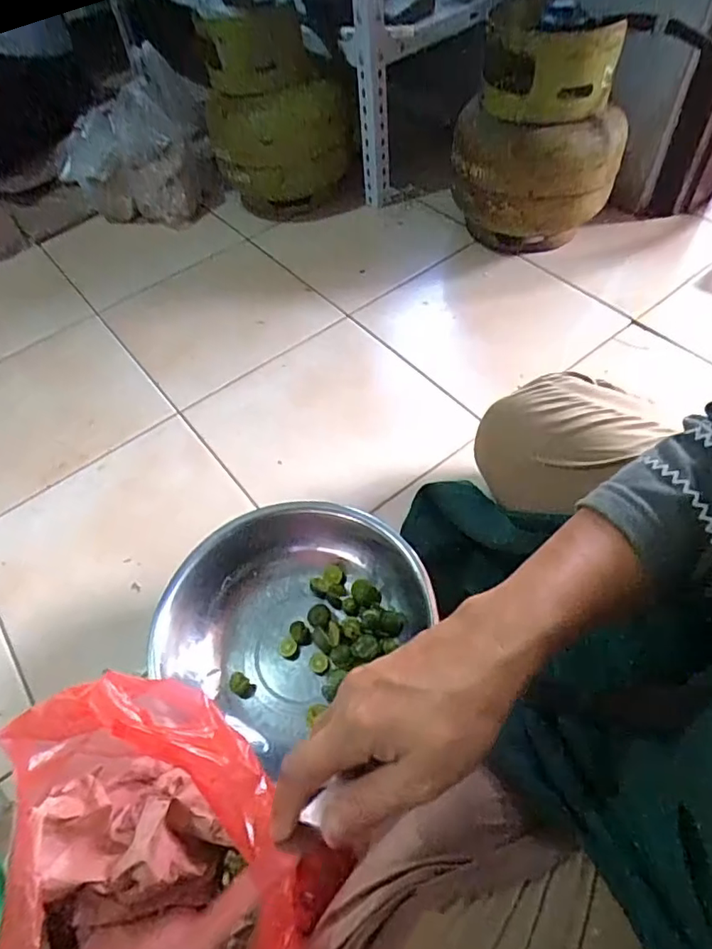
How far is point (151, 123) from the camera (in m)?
0.947
